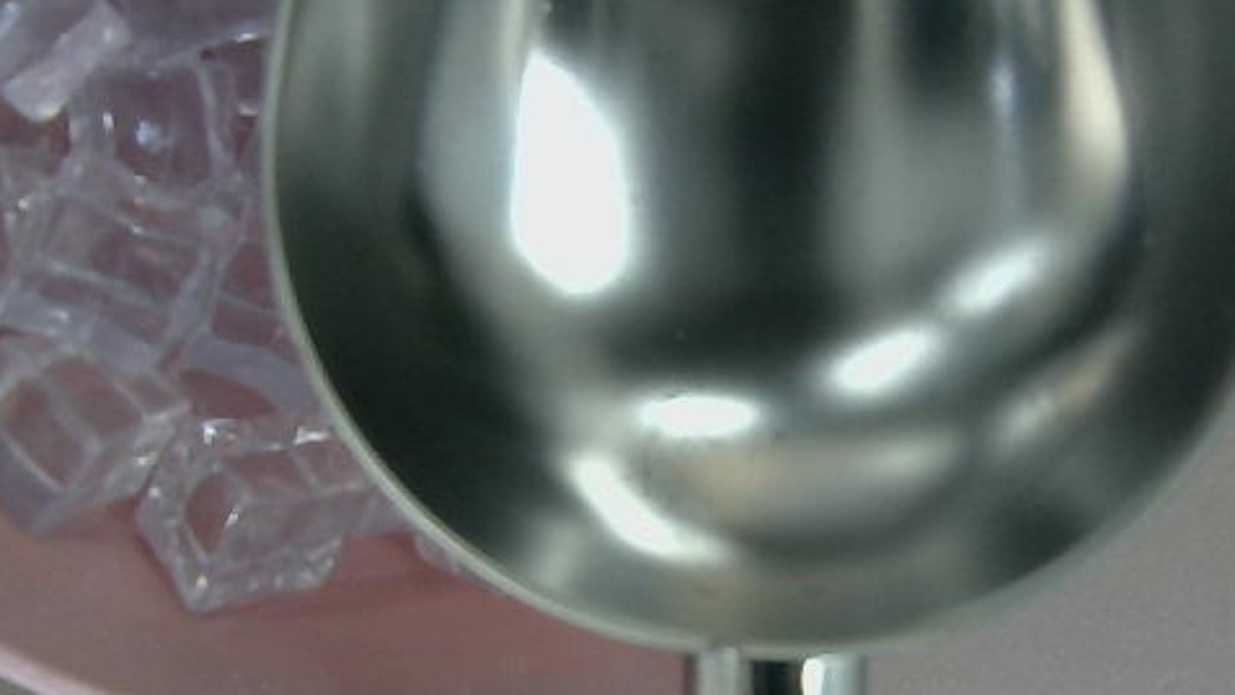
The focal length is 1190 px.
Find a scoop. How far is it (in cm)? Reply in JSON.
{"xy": [786, 189], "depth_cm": 13.2}
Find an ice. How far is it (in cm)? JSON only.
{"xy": [63, 435], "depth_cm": 17.1}
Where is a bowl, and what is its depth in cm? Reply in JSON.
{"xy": [401, 667], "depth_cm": 17.0}
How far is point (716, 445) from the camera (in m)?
0.128
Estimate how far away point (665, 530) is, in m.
0.123
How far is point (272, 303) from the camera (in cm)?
17.8
